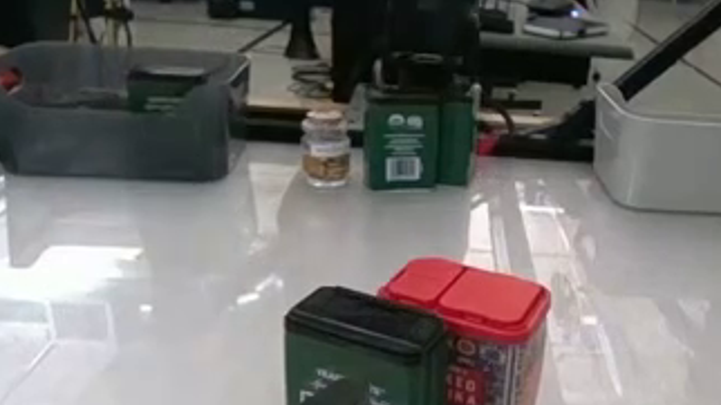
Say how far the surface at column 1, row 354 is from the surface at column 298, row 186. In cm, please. About 28.7 cm.
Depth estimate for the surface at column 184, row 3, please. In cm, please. About 117.4 cm.
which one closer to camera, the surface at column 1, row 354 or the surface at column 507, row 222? The surface at column 1, row 354.
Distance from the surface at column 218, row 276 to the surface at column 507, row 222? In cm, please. About 23.0 cm.
